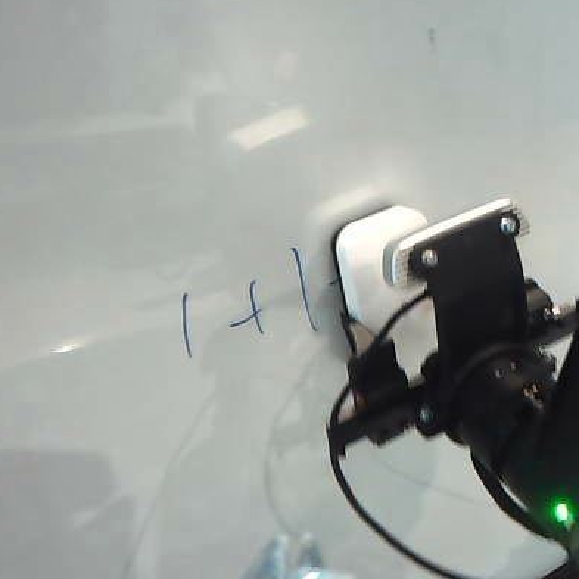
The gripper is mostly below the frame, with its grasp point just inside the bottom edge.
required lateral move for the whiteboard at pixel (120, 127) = left
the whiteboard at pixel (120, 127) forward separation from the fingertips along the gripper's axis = 25 cm
